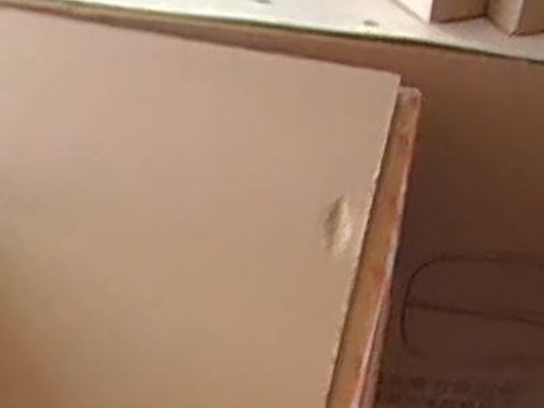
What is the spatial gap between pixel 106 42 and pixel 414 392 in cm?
81.6

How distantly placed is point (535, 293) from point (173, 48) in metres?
0.71

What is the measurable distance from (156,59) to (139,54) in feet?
0.07

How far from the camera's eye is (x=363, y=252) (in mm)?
838

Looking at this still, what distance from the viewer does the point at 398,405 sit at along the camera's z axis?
4.928 ft

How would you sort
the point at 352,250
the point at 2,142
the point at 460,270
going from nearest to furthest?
the point at 352,250 < the point at 2,142 < the point at 460,270

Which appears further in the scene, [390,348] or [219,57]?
[390,348]

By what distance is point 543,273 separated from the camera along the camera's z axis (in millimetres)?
1349

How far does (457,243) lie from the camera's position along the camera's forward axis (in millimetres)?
1361

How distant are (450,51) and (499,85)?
0.08 m

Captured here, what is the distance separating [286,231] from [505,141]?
1.646ft

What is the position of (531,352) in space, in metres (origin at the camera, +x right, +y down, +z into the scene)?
(0.437, 0.250, 1.444)

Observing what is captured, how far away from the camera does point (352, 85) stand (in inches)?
41.19

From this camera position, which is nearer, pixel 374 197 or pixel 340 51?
pixel 374 197

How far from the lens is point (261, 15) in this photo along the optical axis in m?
1.18

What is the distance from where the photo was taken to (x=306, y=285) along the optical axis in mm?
790

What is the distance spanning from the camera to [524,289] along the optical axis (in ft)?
4.52

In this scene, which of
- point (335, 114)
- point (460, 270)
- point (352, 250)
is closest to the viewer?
point (352, 250)

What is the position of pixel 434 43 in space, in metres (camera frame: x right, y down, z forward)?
(0.220, -0.217, 1.141)

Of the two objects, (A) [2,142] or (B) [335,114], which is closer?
(A) [2,142]

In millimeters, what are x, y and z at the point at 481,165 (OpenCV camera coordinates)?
(312, -57, 1263)

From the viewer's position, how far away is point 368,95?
104.1cm

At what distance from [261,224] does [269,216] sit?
0.039 ft
